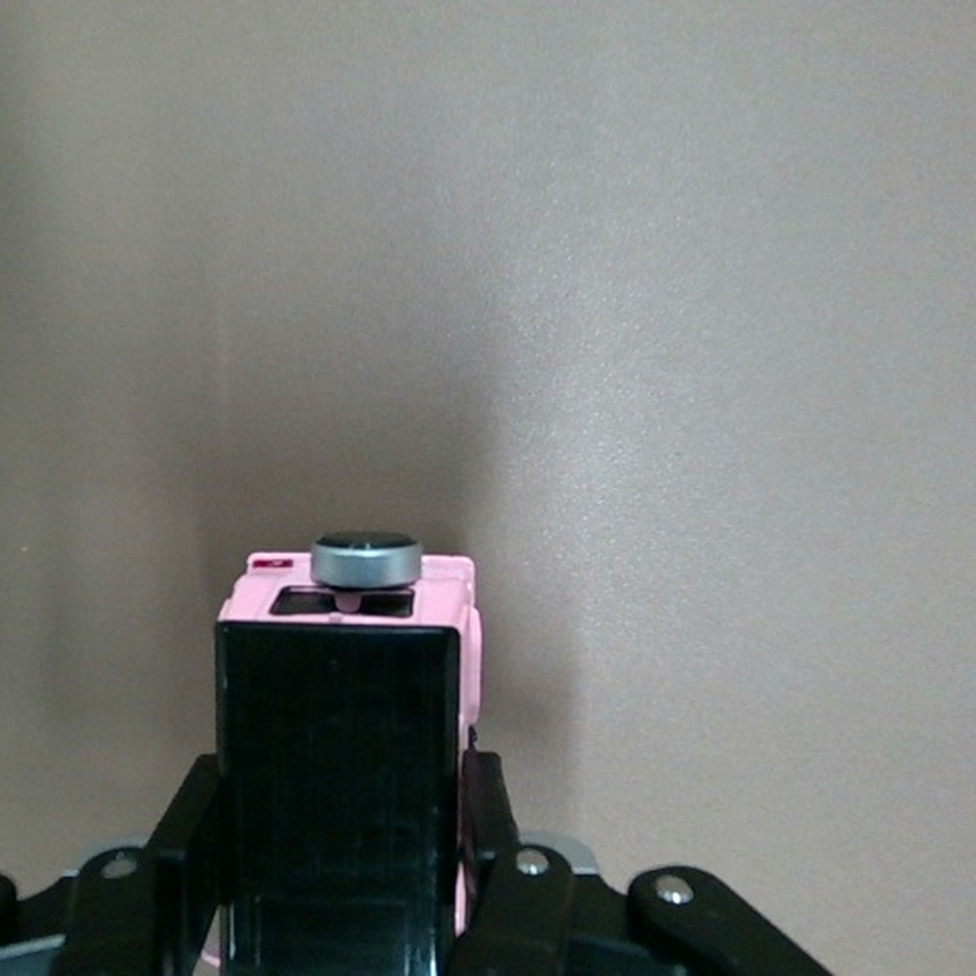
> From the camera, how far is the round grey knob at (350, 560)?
around 139 mm
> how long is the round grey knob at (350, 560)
around 20 mm
